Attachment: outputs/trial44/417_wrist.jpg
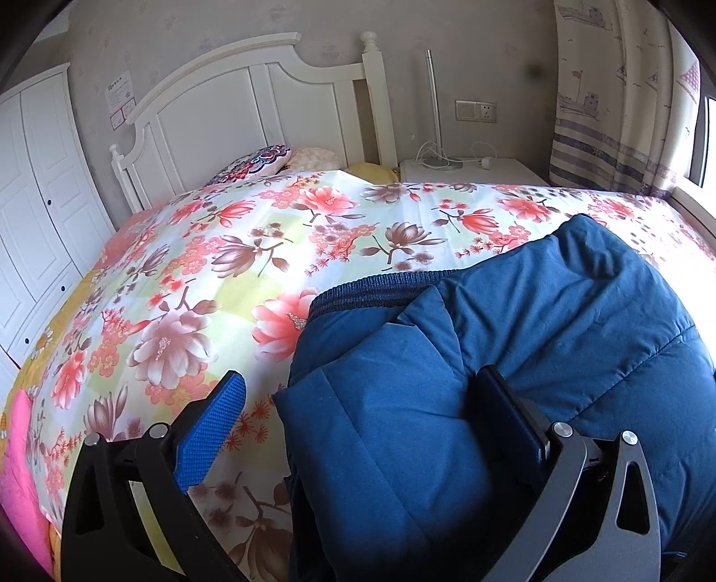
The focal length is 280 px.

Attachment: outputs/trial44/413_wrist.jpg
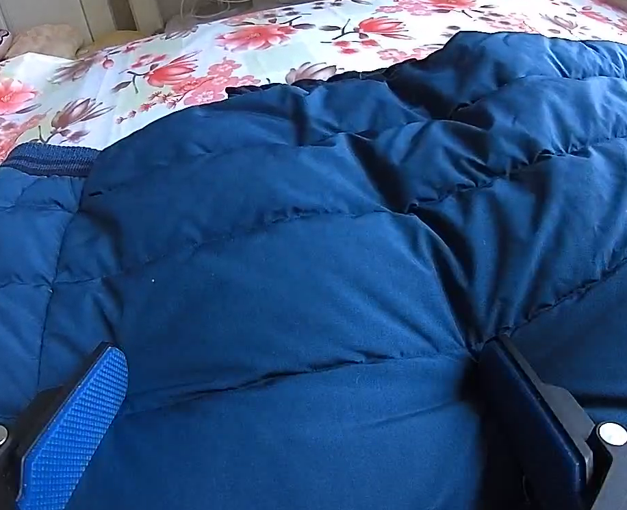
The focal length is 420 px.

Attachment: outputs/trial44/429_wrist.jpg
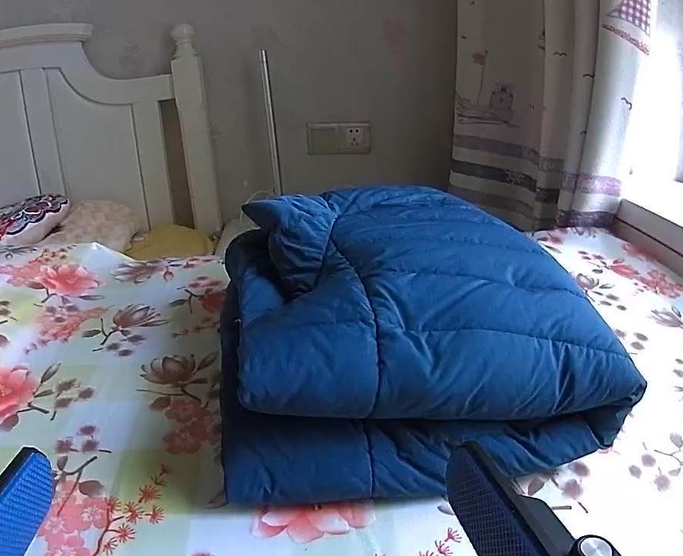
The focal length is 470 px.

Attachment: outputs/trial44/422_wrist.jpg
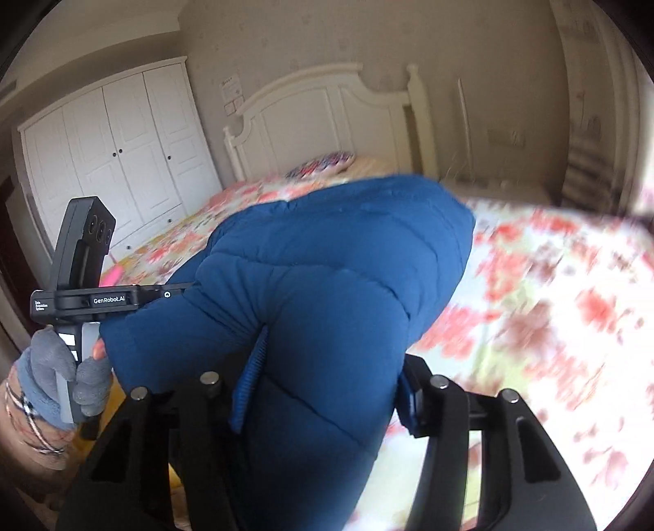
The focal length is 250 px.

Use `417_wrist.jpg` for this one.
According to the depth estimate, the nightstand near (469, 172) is 86.3 centimetres from the camera.
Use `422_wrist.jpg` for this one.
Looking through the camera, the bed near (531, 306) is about 22.5 centimetres away.
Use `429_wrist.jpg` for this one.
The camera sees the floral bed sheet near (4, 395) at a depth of 33.7 centimetres.
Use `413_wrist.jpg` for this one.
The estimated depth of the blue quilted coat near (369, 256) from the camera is 11.0 centimetres.
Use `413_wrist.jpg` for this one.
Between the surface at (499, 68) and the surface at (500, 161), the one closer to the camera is the surface at (500, 161).
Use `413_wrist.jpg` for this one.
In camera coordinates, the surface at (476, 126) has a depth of 13.3 centimetres.
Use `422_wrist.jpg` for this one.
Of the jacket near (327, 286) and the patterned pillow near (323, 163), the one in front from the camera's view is the jacket.
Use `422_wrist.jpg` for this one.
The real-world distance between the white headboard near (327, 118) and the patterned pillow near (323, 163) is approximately 39.0 centimetres.
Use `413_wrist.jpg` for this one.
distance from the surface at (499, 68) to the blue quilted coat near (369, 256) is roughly 10.3 centimetres
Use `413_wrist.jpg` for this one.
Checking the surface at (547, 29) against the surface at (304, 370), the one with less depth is the surface at (304, 370).
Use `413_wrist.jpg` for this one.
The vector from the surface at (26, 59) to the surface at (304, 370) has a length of 54.5 centimetres.
